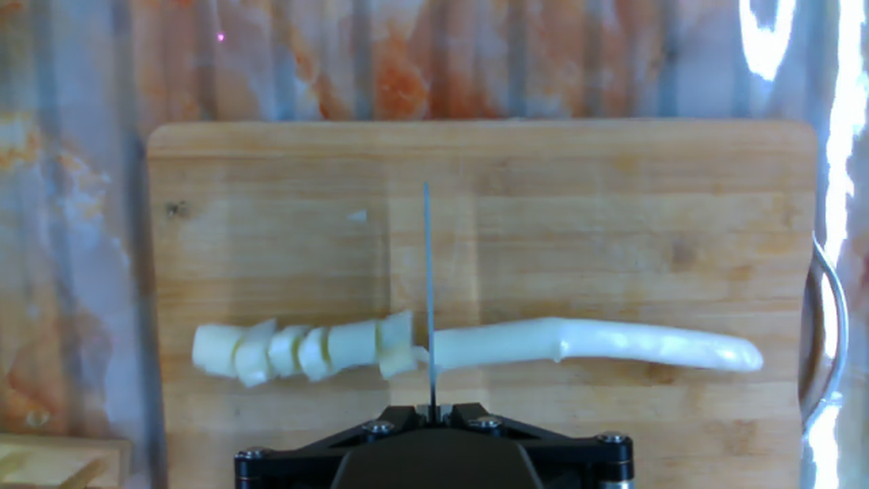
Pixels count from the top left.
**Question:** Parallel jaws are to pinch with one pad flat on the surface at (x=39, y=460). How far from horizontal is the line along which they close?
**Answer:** 72°

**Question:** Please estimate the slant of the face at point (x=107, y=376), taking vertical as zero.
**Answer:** 90°

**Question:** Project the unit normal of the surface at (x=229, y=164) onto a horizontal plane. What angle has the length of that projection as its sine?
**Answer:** 1°

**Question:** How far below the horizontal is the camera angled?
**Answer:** 85°

